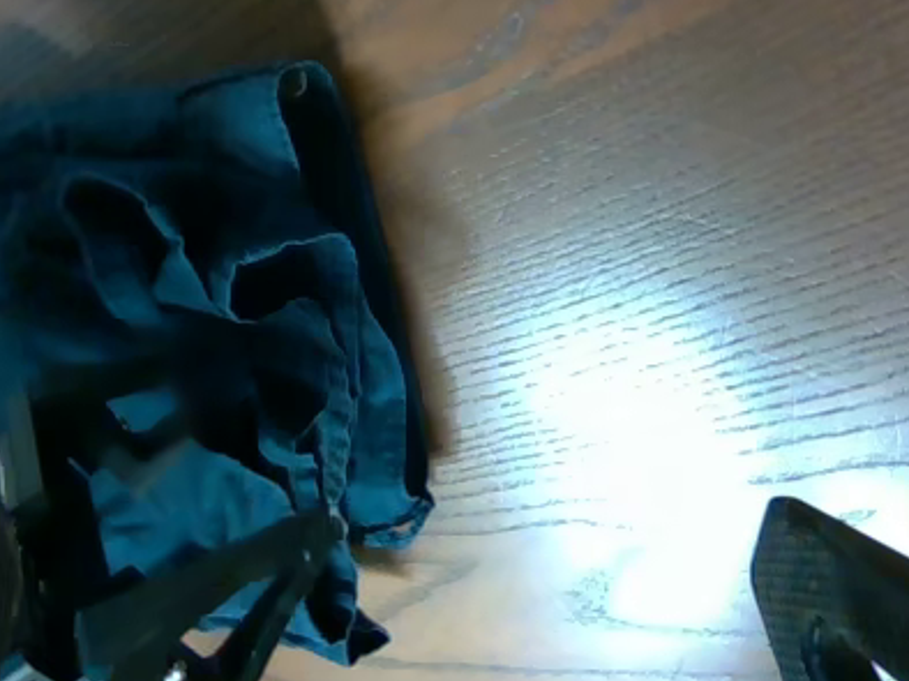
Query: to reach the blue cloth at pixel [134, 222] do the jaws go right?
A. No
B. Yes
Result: A
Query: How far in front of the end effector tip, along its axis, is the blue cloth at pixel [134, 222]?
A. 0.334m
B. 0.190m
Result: B
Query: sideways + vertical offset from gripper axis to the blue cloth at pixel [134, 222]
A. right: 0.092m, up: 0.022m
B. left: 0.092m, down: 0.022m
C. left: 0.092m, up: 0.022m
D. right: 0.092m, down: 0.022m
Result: B
